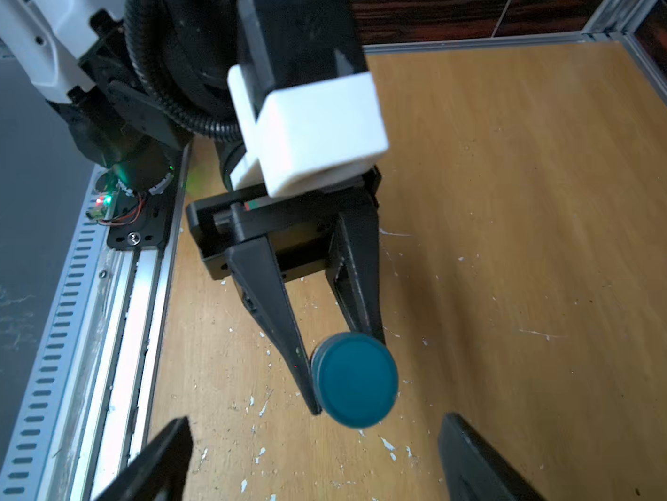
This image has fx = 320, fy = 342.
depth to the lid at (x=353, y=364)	12.3 centimetres.
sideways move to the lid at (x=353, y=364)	Right by 1.7 centimetres.
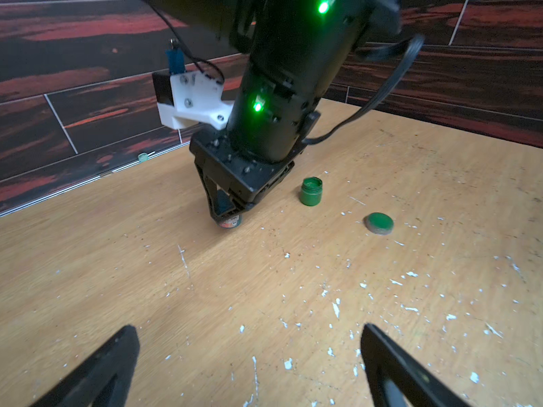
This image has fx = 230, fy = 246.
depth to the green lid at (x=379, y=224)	31.4 centimetres.
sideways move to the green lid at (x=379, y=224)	Right by 18.6 centimetres.
